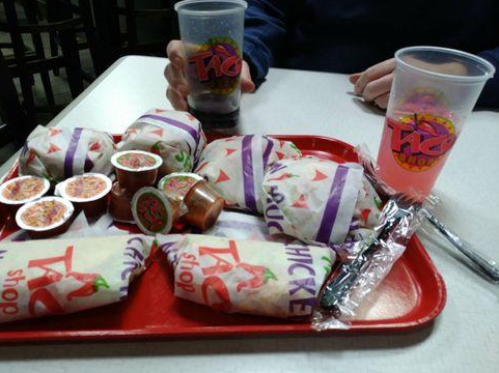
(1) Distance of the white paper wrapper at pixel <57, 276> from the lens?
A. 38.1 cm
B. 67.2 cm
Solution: A. 38.1 cm
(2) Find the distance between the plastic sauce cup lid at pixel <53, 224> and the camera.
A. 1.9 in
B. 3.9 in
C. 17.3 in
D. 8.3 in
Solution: C. 17.3 in
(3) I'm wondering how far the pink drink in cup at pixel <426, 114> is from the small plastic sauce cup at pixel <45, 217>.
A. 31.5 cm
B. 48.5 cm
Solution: A. 31.5 cm
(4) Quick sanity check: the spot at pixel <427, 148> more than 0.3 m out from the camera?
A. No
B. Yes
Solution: B. Yes
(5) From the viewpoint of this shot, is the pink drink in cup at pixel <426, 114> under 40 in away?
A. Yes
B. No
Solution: A. Yes
